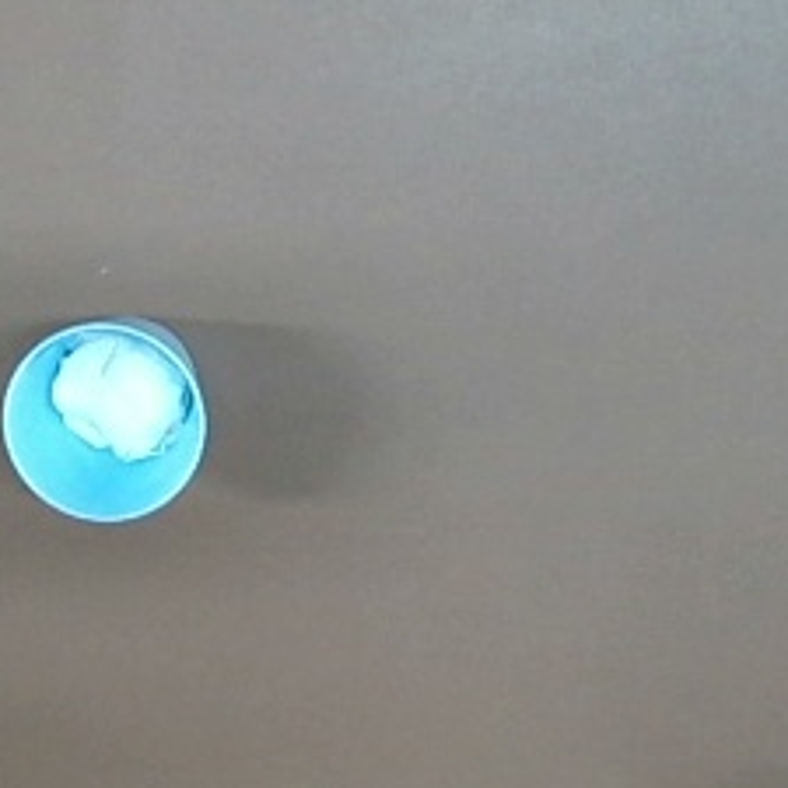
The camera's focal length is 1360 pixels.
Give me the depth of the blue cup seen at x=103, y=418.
57.4cm
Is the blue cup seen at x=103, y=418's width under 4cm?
no
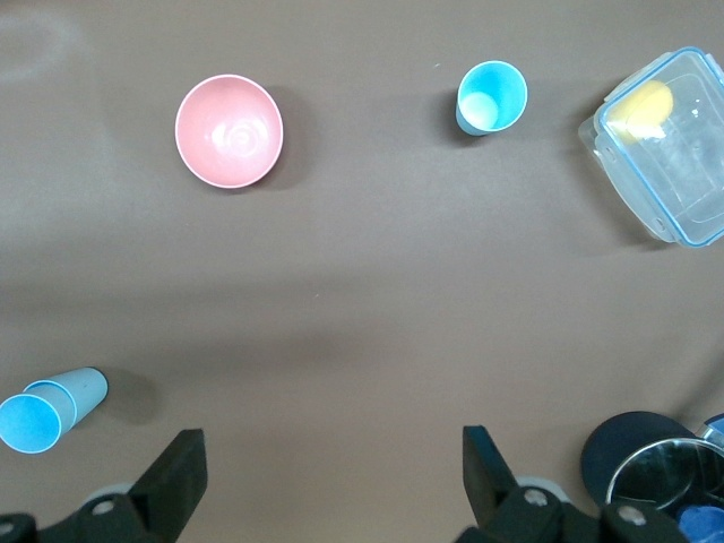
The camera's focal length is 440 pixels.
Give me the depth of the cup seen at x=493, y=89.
54.1cm
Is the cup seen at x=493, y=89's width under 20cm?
yes
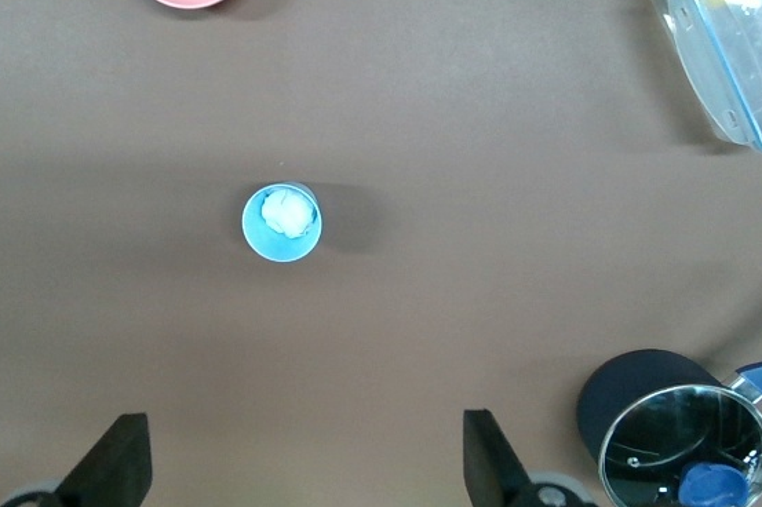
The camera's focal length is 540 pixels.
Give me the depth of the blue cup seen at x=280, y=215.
57.4cm
